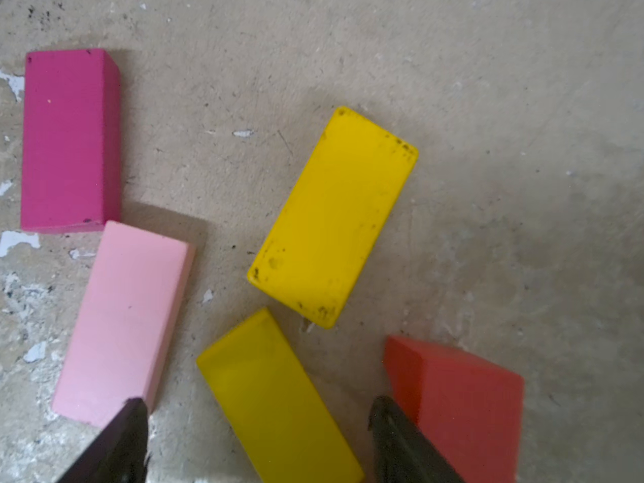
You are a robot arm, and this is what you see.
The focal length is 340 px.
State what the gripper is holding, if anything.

Nothing clearly held between its tips

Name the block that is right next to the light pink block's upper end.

The magenta block is next to the upper end of the light pink block.

Camera distance of the point seen at (563,77), in meters? Digits only.

0.154

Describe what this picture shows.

Several rectangular blocks in yellow, red, pink and magenta lie on a worn, grayish surface, with dark gripper tips at the bottom edge.

How much distance lies between the yellow block seen at (278,416) and the point at (375,212), point to point, in meters? Digits only.

0.068

